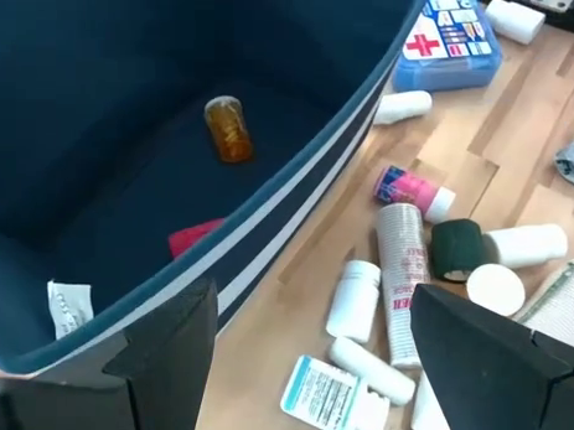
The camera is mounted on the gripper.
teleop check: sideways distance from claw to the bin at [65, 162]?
Left: 0.227 m
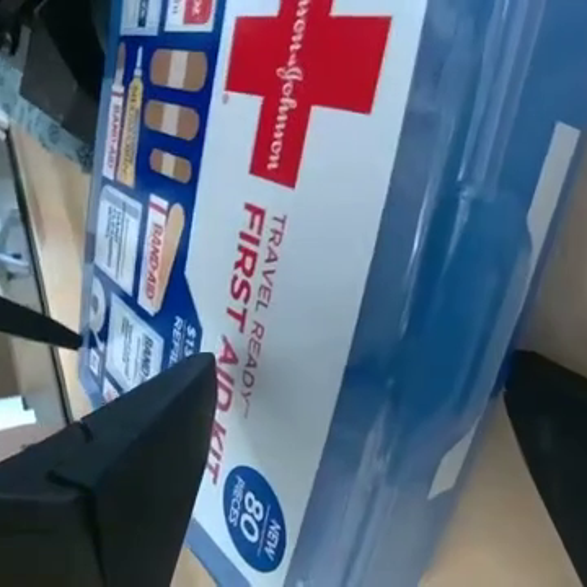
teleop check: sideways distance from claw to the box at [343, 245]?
Left: 0.007 m
